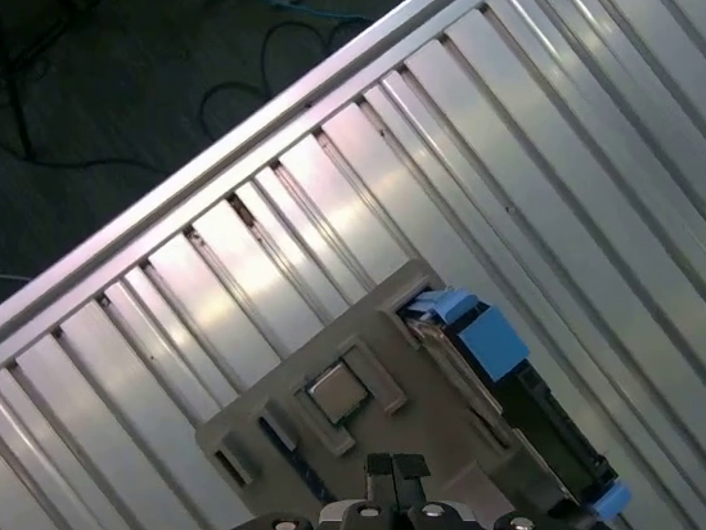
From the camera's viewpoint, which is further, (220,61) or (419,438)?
(220,61)

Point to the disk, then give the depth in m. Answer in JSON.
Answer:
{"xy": [491, 341], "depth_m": 0.216}

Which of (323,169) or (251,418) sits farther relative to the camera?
(323,169)

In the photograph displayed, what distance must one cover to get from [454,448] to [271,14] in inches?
47.43

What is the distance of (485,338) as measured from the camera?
216mm

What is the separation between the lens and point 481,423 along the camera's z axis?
34.7 centimetres

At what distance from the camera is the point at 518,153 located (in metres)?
0.386

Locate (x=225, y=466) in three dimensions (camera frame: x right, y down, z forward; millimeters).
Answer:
(-85, 135, 337)

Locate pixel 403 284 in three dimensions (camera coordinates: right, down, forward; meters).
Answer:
(0.036, 0.015, 0.367)

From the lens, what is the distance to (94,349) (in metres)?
0.370

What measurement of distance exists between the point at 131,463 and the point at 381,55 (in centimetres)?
35.4

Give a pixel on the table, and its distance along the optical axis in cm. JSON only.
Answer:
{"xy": [530, 158], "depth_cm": 38.8}

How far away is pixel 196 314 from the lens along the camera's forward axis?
0.373m

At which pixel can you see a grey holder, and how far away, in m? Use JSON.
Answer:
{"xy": [365, 324], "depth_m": 0.366}

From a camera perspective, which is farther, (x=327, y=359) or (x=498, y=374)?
(x=327, y=359)

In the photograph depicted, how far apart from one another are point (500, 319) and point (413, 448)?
0.591 ft

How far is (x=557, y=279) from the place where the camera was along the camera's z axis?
381 millimetres

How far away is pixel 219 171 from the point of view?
0.388m

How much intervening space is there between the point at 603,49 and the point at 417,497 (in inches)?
15.38

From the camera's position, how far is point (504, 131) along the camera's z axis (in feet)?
1.269
